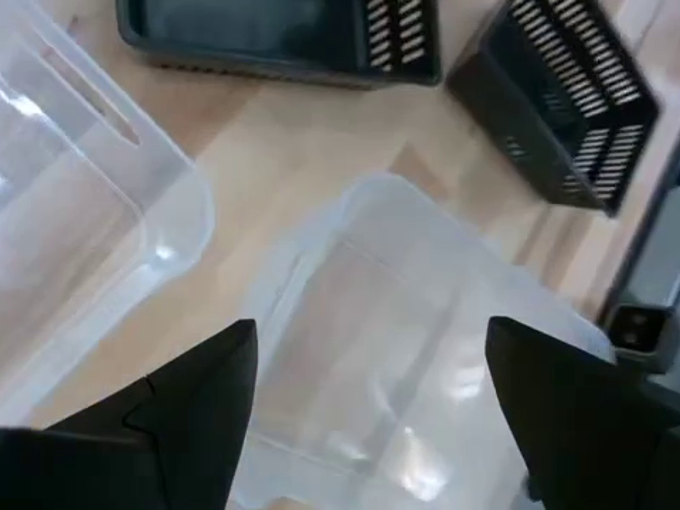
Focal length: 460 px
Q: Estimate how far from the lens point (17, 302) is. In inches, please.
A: 7.6 inches
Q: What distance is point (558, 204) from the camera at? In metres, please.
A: 0.373 metres
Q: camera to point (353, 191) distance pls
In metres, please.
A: 0.279 metres
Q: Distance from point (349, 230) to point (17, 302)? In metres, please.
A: 0.170 metres
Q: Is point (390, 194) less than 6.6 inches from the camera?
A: no
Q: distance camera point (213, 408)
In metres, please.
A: 0.076 metres
